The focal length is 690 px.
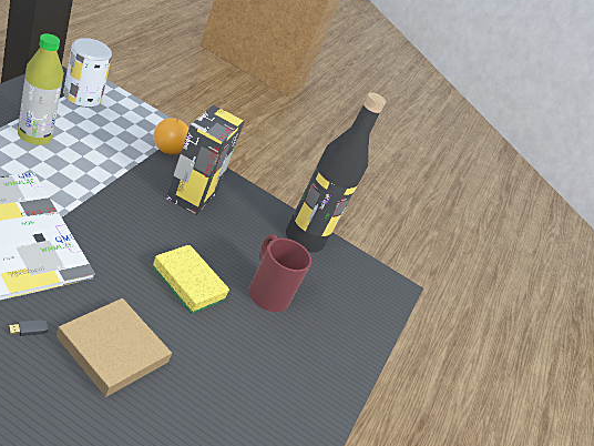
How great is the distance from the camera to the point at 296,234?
122.1cm

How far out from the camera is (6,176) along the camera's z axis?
1074 millimetres

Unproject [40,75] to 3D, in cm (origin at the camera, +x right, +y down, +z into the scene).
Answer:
(-41.2, -23.6, 109.4)

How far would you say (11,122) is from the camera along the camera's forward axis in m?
1.194

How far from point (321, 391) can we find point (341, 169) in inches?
13.88

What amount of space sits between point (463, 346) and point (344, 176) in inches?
66.84

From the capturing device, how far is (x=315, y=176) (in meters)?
1.165

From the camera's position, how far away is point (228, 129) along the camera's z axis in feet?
3.725

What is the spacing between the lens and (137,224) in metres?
1.121

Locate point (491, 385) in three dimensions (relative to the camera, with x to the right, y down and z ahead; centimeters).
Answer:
(69.9, 58.6, 254.0)

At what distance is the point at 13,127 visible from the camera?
3.896 feet

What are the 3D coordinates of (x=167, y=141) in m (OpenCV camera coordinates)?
(-0.235, -0.149, 1.254)

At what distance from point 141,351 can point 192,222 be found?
0.320m

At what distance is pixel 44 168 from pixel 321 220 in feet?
1.558

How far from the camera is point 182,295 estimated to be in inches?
40.21

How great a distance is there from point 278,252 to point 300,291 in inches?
3.58

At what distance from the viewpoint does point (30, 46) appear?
2.340 metres

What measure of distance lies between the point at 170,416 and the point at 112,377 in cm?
8.9
